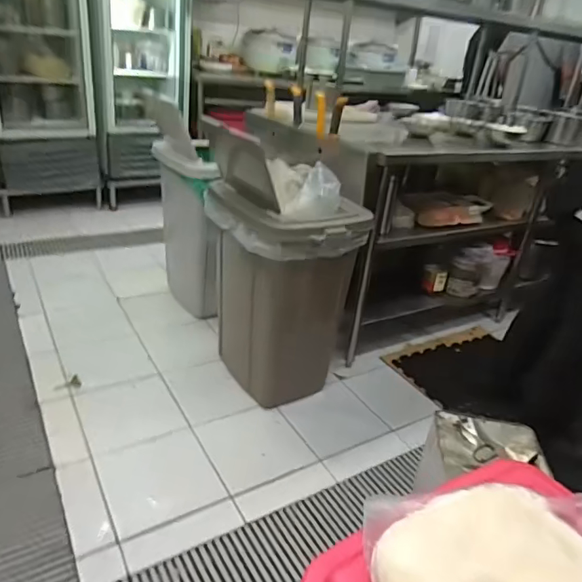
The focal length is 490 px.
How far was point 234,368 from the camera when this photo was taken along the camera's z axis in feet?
5.681

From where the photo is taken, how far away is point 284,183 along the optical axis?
1462 millimetres

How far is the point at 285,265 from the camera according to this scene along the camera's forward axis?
1.335 meters

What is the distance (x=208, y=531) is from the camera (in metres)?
1.233

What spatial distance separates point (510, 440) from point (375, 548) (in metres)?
0.702

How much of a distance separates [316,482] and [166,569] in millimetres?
457

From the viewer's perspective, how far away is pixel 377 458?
1490mm

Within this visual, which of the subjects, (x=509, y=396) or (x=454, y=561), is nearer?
(x=454, y=561)

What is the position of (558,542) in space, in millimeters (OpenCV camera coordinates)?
(299, 282, 546)

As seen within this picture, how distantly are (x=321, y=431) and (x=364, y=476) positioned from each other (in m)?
0.206

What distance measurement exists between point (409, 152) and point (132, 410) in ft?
4.450

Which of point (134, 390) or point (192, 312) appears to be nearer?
point (134, 390)

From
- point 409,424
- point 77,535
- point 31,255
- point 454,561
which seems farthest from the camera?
point 31,255

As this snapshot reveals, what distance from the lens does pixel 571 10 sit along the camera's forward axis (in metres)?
2.037

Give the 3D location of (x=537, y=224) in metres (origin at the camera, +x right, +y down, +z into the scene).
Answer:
(1.100, -0.297, 2.171)

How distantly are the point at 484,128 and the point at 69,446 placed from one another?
1.886 metres

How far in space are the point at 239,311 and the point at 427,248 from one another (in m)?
0.868

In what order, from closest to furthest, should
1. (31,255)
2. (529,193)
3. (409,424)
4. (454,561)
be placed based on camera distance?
(454,561) → (409,424) → (529,193) → (31,255)

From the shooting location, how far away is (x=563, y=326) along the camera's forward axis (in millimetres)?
1448

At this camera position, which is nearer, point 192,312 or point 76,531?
point 76,531

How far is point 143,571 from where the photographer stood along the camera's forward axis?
1.127 m

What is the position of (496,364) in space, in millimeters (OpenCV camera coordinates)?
(724, 260, 1716)

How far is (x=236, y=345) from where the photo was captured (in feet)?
5.581
